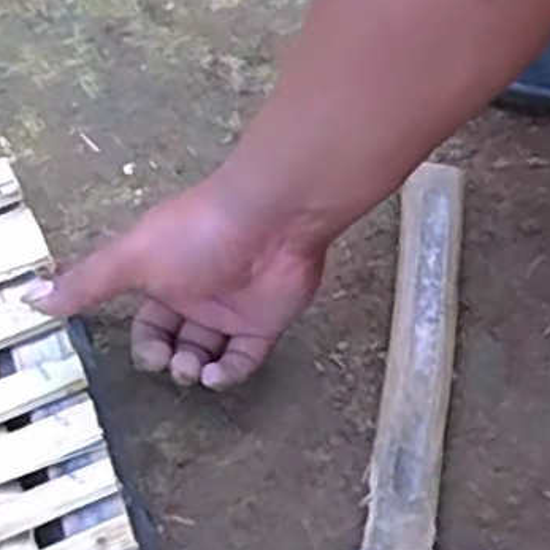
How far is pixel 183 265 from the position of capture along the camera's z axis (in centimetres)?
46.4

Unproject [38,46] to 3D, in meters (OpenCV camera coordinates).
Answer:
(-0.163, -0.158, 0.688)

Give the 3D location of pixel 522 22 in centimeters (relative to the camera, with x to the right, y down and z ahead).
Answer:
(9.0, -9.2, 35.5)

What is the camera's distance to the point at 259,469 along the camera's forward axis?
1.712ft

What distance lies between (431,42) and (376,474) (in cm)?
23.4

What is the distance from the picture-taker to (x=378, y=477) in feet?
1.636

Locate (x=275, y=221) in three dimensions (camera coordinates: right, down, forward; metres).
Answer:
(0.000, -0.025, 0.450)

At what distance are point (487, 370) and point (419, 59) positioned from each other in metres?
0.231

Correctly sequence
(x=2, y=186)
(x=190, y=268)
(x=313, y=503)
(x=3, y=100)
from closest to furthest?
(x=190, y=268) → (x=313, y=503) → (x=2, y=186) → (x=3, y=100)

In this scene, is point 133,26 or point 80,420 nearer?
point 80,420

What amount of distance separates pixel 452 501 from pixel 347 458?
0.060 m

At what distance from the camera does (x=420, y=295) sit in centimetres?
54.9

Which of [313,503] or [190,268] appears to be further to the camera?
[313,503]

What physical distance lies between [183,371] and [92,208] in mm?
167

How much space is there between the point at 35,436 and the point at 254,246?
0.494 ft

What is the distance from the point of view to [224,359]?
508 millimetres

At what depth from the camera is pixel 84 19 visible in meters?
0.701

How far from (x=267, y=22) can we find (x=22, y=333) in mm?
288

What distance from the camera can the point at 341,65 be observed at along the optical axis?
38.6 cm

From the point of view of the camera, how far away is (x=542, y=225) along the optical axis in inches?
23.04

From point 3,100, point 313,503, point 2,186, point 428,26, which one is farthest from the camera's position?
point 3,100

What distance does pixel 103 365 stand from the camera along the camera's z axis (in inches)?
21.71

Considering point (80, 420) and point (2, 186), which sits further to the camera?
point (2, 186)
